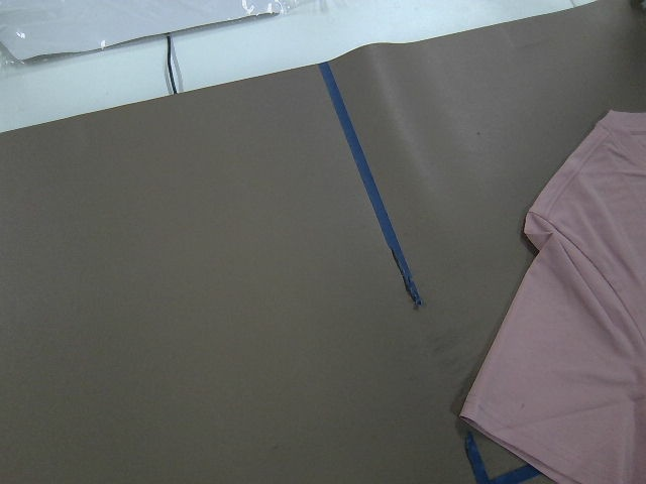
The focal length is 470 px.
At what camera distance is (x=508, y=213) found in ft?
1.40

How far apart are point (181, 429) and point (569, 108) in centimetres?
46.2

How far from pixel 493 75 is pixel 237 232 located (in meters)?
0.30

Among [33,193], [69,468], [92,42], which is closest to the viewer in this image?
[69,468]

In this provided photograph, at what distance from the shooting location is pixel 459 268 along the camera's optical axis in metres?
0.41

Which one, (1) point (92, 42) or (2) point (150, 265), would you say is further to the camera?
(1) point (92, 42)

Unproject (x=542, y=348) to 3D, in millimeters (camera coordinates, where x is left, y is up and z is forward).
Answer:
(-182, -86, 390)

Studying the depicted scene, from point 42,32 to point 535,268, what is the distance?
603mm

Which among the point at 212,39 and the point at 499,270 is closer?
the point at 499,270

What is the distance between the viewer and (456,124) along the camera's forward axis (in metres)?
0.45

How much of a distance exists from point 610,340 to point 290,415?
27.6 centimetres

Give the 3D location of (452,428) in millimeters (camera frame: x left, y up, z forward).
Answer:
(-101, -143, 366)

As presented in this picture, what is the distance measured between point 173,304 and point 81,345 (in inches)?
2.93

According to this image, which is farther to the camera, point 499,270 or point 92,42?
point 92,42

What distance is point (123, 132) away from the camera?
1.382 ft

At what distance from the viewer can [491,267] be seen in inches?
16.14

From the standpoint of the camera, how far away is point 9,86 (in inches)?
20.84

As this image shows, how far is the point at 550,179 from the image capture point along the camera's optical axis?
1.445 ft

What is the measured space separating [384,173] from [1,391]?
0.35 m

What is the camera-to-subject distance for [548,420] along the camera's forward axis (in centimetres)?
37.2

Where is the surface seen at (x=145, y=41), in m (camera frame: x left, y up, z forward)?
(0.214, 0.245, 0.565)

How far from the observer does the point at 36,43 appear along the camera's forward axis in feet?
1.80

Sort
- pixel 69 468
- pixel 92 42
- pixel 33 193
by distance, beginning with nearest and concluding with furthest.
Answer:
pixel 69 468 → pixel 33 193 → pixel 92 42
